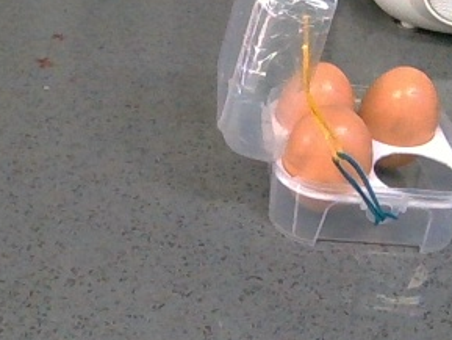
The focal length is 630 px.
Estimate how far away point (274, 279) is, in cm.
28.5
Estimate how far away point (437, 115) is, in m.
0.34
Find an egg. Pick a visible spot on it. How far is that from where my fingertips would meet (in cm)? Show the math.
Where the fingertips would meet: pixel (229, 269), depth ≈ 10.2 cm
Egg: pixel (308, 152), depth ≈ 29.4 cm
Forward = object depth - fingertip depth = 29.4 - 10.2 = 19.2 cm
Right of the fingertips ≈ 5.4 cm
Down from the fingertips ≈ -1.4 cm
Total distance = √(forward² + right² + down²) = √(19.2² + 5.4² + (-1.4)²) = 20.0 cm
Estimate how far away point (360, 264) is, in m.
0.30
